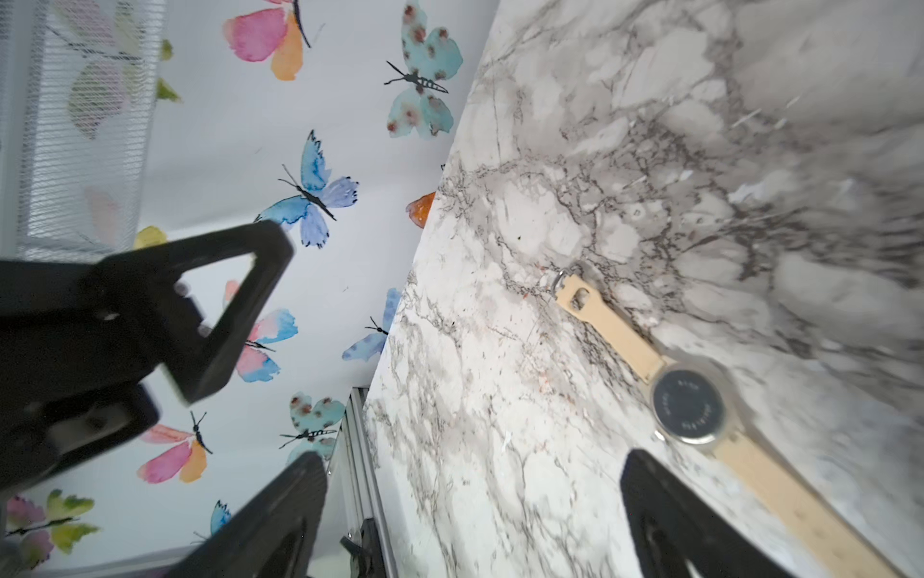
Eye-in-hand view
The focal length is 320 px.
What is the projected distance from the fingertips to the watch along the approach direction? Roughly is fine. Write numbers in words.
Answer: five centimetres
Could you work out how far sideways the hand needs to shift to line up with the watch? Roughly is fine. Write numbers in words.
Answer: ten centimetres to the right
